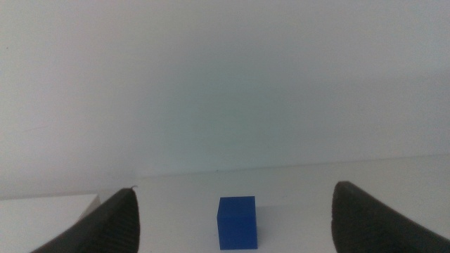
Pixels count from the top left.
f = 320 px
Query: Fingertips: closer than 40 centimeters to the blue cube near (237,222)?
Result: yes
